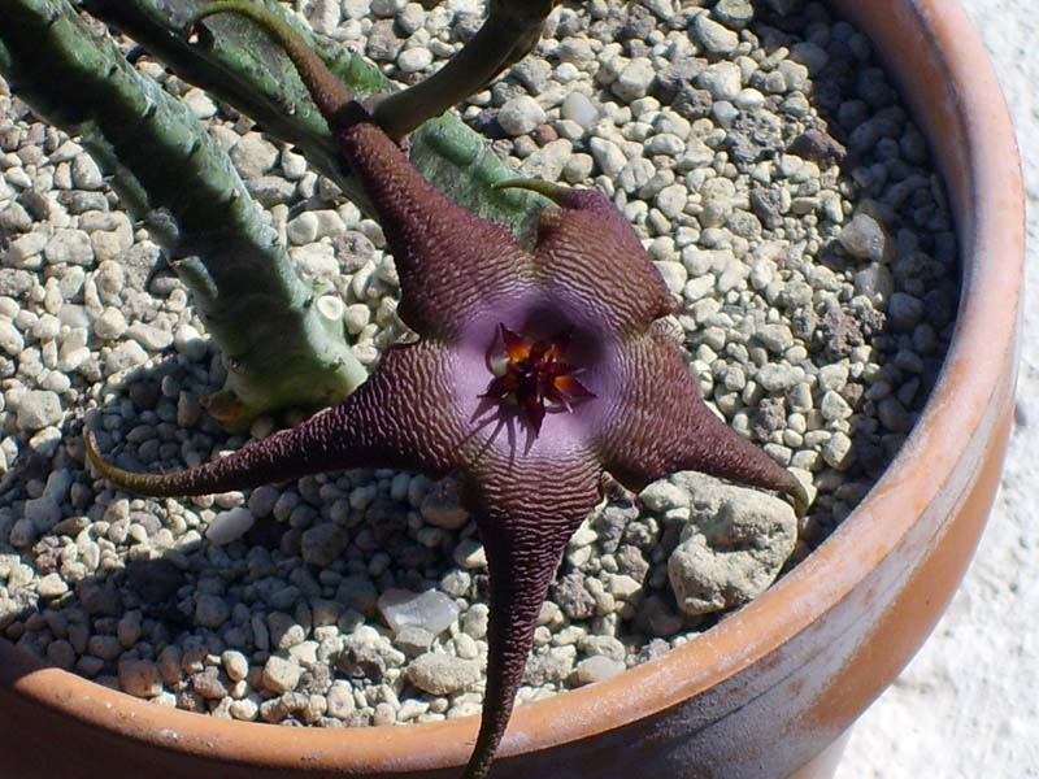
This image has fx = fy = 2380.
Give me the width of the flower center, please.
0.5 inches
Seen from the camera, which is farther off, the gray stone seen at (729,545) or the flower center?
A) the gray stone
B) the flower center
A) the gray stone
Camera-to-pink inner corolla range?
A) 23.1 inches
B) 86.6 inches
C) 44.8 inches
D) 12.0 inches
D) 12.0 inches
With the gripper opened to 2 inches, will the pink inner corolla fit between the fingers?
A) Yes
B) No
A) Yes
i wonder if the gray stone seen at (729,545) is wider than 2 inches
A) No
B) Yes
A) No
